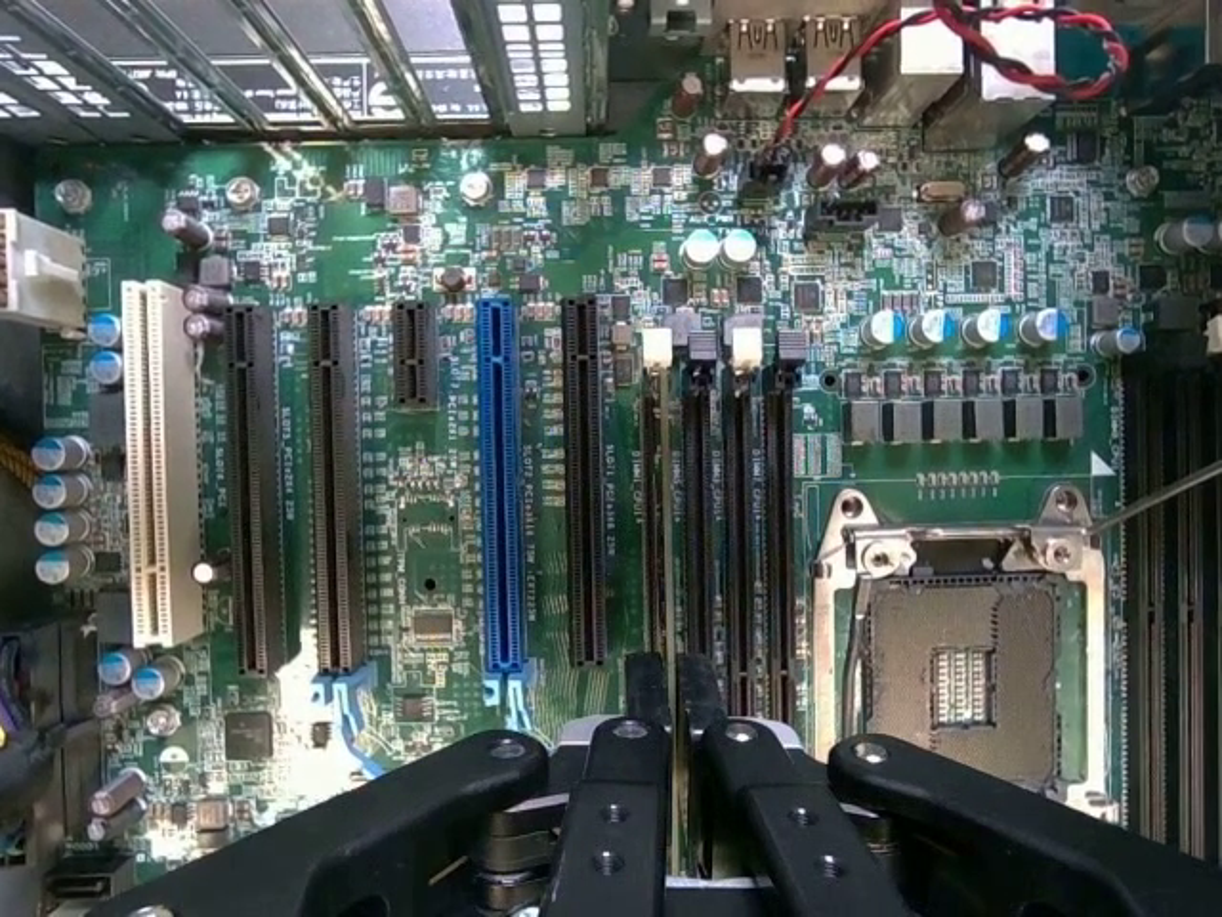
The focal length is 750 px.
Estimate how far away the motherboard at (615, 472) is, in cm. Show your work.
True span ≈ 27.4 cm
Edges: (42, 505), (1123, 443)
Span in the image = √((1123 - 42)² + (505 - 443)²) = 1083 px
Depth = focal length · true span / span in the image = 750 · 27.4 / 1083 = 19.0 cm
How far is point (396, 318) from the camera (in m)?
0.186
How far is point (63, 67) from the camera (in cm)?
15.5
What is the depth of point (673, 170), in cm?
19.2
